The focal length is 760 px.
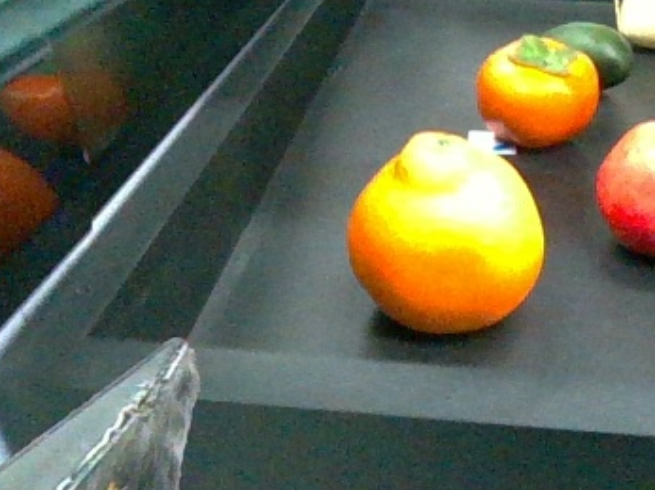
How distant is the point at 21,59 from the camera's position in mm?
268

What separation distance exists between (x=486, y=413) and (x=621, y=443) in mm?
42

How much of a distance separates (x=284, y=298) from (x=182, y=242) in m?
0.061

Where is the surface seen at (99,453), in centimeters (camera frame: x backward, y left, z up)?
(-8.0, 2.3, -2.1)

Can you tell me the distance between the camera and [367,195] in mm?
348

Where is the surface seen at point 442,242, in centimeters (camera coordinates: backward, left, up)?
(-31.7, -4.9, 0.1)

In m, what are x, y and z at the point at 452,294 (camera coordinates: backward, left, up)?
(-0.324, -0.054, -0.022)

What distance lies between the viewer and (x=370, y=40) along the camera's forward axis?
0.735 m

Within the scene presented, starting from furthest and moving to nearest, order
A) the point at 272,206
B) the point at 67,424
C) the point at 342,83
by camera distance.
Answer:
the point at 342,83 > the point at 272,206 > the point at 67,424

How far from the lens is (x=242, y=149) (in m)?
0.429

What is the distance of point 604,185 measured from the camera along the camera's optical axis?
396mm

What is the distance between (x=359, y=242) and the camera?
0.342 m

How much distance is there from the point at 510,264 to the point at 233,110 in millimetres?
187

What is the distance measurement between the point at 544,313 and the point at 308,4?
0.376 meters

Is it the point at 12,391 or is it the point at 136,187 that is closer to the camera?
the point at 12,391

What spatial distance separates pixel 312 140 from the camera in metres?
0.545

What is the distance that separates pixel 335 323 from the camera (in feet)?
1.193

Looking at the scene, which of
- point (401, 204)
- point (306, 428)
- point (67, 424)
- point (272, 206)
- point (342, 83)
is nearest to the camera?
point (67, 424)

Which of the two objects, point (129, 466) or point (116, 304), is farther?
point (116, 304)

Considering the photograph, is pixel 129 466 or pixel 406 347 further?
pixel 406 347

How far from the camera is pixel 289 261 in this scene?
1.344ft

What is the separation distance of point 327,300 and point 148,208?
0.098m

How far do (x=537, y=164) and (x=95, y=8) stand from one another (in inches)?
12.27
